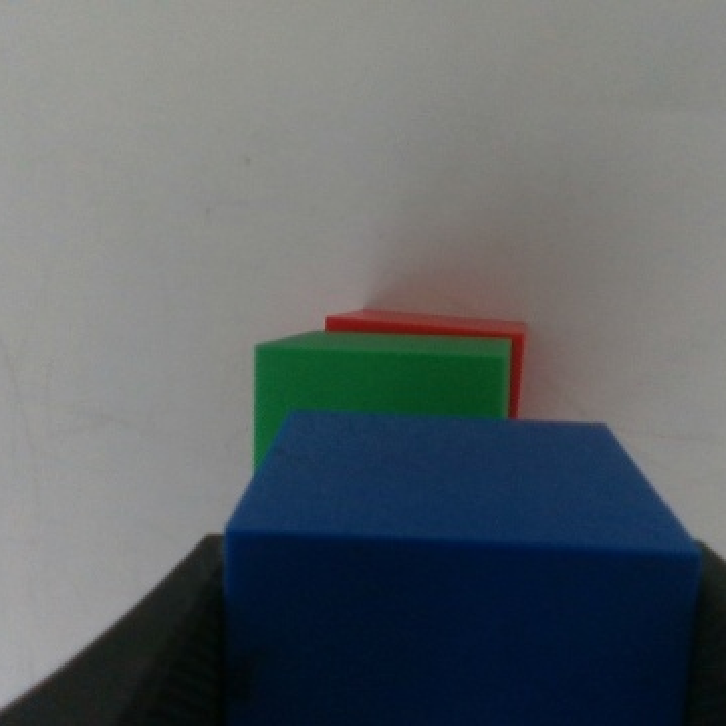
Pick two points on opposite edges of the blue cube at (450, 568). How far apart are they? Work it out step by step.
Real size ≈ 5.3 cm
Edges: (226, 568), (698, 568)
Size in pixels = 698 - 226 = 472 px
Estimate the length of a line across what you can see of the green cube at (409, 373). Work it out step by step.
Real size ≈ 5.5 cm
Edges: (255, 404), (508, 354)
Size in pixels = sqrt((508 - 255)^2 + (404 - 354)^2) = 258 px
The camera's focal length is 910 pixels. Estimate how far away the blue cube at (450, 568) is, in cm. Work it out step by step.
Distance = focal length * real size / size in pixels = 910 * 5.3 / 472 = 10.2 cm
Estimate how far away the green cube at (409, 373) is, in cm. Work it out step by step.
Distance = focal length * real size / size in pixels = 910 * 5.5 / 258 = 19.4 cm
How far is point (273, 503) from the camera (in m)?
0.110
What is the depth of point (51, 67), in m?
0.282
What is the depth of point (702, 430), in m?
0.264
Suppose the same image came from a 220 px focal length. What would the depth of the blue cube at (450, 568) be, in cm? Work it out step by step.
Distance = focal length * real size / size in pixels = 220 * 5.3 / 472 = 2.5 cm
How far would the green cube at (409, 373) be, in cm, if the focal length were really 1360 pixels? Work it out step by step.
Distance = focal length * real size / size in pixels = 1360 * 5.5 / 258 = 29.0 cm
